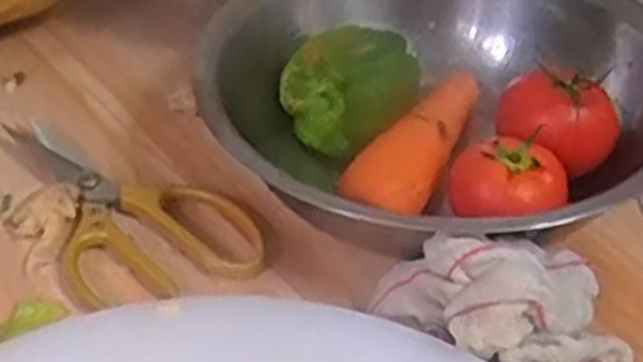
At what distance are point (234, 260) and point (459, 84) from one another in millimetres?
202

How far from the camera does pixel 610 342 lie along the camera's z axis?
1.437ft

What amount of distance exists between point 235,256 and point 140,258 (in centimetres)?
5.8

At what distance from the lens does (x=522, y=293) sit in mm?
412

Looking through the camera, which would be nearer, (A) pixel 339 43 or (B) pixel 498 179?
(B) pixel 498 179

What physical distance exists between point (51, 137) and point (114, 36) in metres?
0.14

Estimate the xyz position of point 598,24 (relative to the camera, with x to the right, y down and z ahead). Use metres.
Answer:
(0.192, -0.108, 0.603)

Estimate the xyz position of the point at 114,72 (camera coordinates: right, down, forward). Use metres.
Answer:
(-0.161, -0.085, 0.682)

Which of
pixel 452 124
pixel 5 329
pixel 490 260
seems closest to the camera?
pixel 490 260

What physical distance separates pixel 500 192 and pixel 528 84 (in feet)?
0.31

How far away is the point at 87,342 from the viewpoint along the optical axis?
0.42 meters

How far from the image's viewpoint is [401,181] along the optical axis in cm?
51.4

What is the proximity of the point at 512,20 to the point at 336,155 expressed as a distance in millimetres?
162

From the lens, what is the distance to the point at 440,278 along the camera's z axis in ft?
1.43

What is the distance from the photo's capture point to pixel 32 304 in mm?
500

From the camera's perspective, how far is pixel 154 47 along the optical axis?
0.70m

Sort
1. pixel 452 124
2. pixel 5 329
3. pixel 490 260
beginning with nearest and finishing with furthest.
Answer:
pixel 490 260, pixel 5 329, pixel 452 124

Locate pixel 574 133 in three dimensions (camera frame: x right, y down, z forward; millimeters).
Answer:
(150, -28, 515)

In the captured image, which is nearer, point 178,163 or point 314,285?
point 314,285

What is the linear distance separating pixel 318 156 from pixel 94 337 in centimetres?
22.7

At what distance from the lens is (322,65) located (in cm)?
57.5

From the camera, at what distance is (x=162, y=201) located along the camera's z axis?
0.55 meters

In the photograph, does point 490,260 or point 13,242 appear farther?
point 13,242
